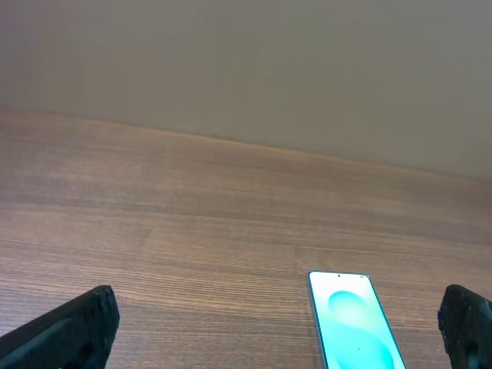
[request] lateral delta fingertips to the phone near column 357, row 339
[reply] Right: 6.8 cm
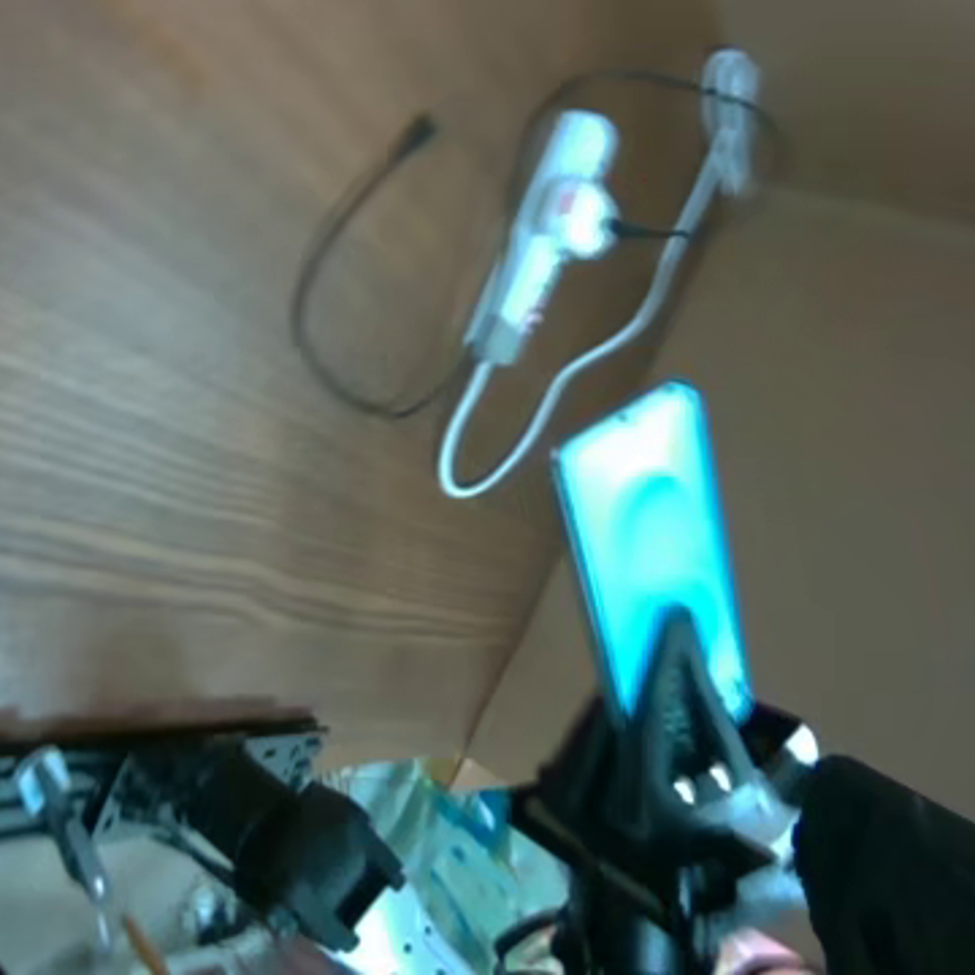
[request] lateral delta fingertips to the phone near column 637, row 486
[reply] Right: 8.6 cm
